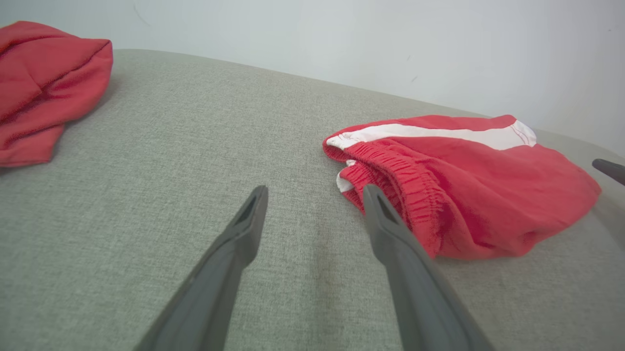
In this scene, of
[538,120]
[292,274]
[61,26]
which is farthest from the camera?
[538,120]

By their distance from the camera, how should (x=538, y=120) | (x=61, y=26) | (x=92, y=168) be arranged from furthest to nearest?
(x=538, y=120) → (x=61, y=26) → (x=92, y=168)

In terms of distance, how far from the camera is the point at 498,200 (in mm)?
146

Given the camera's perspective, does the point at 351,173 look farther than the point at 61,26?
No

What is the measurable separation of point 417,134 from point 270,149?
12.9 cm

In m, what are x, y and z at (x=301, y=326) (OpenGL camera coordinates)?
(-0.006, -0.075, -0.126)

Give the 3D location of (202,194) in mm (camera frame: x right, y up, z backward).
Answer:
(-76, -6, -164)

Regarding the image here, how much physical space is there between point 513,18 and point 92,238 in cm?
71.9

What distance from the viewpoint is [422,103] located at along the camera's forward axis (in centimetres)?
36.7

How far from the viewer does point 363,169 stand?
16.8cm

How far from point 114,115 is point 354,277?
0.797ft

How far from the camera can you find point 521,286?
16.3 cm

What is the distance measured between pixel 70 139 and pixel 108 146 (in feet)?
0.105

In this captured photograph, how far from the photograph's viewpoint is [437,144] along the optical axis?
19.2 centimetres

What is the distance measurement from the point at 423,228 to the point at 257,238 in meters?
0.101

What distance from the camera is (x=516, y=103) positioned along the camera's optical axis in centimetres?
56.1

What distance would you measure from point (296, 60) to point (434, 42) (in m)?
0.290

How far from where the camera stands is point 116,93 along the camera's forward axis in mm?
229

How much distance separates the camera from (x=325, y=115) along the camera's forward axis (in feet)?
0.877

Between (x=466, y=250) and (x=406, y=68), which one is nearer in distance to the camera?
(x=466, y=250)

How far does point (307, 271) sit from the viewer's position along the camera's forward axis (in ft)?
0.472

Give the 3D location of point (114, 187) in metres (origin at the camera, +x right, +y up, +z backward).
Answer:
(-0.133, -0.001, -0.156)
